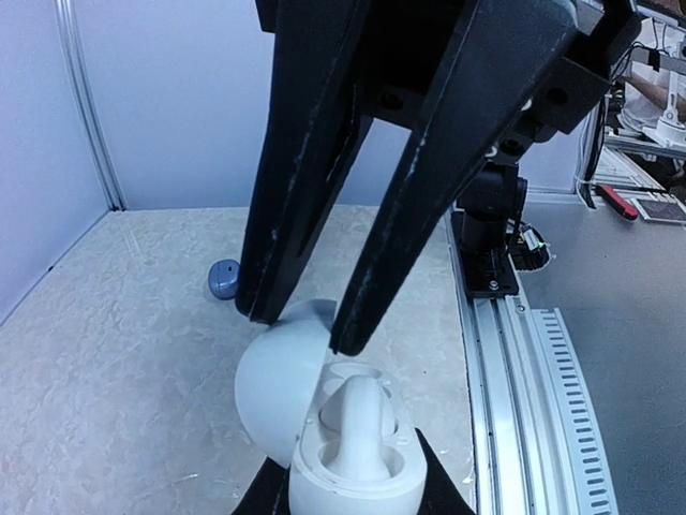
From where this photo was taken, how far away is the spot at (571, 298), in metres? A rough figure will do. Depth: 0.43 m.
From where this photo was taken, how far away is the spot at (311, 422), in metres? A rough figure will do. Depth: 0.07 m.
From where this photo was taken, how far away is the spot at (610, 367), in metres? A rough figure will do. Depth: 0.33 m.
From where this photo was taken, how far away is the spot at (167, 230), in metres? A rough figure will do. Depth: 0.64 m.
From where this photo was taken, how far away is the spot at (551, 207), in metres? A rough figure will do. Depth: 0.61 m.
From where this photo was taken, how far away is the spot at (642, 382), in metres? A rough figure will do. Depth: 0.31 m.
